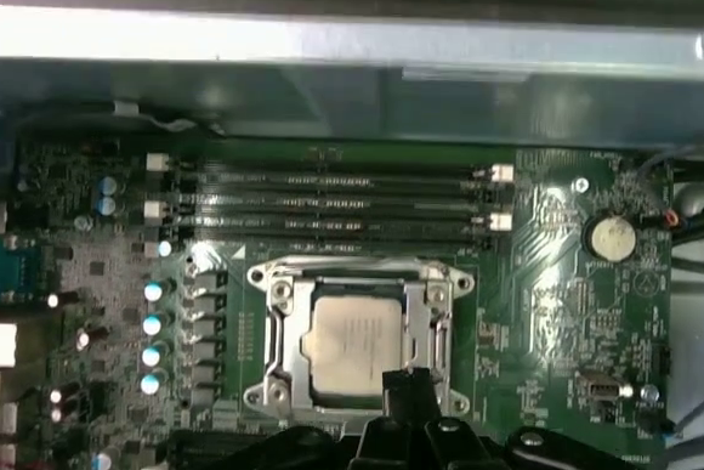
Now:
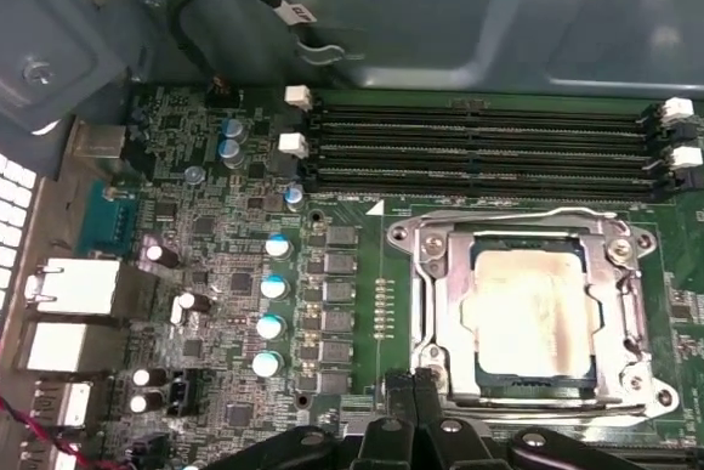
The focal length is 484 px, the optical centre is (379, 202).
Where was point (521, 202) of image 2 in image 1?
[363, 246]
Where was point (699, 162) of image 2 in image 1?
[509, 227]
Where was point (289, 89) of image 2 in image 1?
[149, 157]
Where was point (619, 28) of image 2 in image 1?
[433, 121]
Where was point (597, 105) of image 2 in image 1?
[442, 154]
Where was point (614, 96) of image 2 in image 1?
[460, 144]
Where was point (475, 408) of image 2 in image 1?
[309, 416]
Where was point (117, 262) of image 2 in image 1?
[15, 326]
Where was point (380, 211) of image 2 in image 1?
[242, 255]
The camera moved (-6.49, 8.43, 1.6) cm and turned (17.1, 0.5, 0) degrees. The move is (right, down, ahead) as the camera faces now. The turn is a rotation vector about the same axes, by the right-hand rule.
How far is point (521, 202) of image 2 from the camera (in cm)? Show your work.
Same point in image 1: (363, 246)
Lens distortion: small
With the camera's turn undone = (363, 246) rotated by (-17.1, -0.5, 0) degrees = (357, 400)
Shift in y = 400 - 202 = 198 px
Pixels from centre = 400 - 202 = 198 px
Depth = (focal length * move down - pixels from centre * move ahead) / shift = (484 * 8.43 - 198 * 1.6) / 198 = (4080.12 - 316.8) / 198 = 3763.32 / 198 = 19.0 cm
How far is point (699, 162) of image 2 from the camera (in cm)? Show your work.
Same point in image 1: (509, 227)
Lens distortion: small
With the camera's turn undone = (509, 227) rotated by (-17.1, -0.5, 0) degrees = (512, 378)
Shift in y = 378 - 162 = 216 px
Pixels from centre = 378 - 202 = 176 px
Depth = (focal length * move down - pixels from centre * move ahead) / shift = (484 * 8.43 - 176 * 1.6) / 216 = (4080.12 - 281.6) / 216 = 3798.52 / 216 = 17.6 cm
